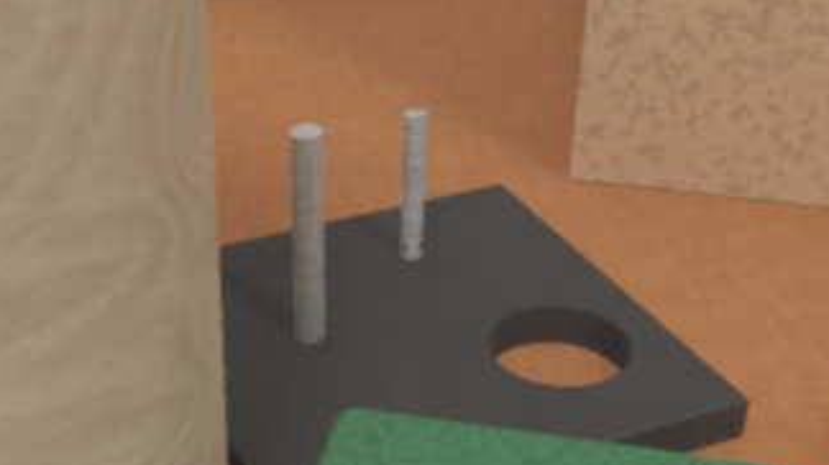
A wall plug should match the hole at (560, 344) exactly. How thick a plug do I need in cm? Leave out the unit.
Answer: 2.9
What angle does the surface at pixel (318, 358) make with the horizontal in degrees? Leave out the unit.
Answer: 0
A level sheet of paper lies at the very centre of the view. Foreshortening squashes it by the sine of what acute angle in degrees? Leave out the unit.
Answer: 30
